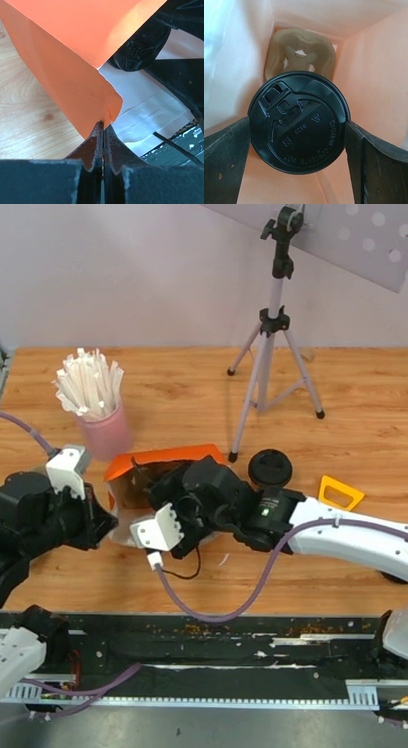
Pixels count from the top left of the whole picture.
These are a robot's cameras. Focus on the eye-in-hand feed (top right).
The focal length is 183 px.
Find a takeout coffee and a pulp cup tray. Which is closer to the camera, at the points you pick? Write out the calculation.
Takeout coffee: at (298, 140), depth ≈ 14.5 cm
Pulp cup tray: at (300, 53), depth ≈ 26.0 cm
Comparison: 14.5 < 26.0
Answer: takeout coffee
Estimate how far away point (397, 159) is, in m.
0.066
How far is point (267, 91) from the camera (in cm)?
14.3
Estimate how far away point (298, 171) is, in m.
0.146
